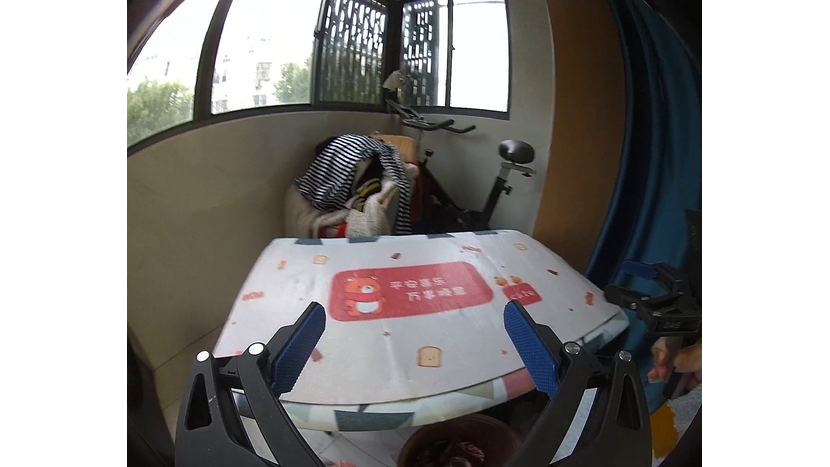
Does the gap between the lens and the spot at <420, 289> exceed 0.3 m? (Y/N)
Y.

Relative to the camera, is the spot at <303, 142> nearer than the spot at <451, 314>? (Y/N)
N.

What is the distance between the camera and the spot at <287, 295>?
About 0.450 m.

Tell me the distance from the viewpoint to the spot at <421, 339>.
About 0.379 m.

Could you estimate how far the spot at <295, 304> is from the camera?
About 0.433 m.

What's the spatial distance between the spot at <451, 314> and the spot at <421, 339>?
About 0.092 m.

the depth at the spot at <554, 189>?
About 0.704 m.

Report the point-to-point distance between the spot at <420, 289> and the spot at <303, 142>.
About 1.036 m.

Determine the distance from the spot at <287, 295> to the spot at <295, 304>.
About 0.039 m.

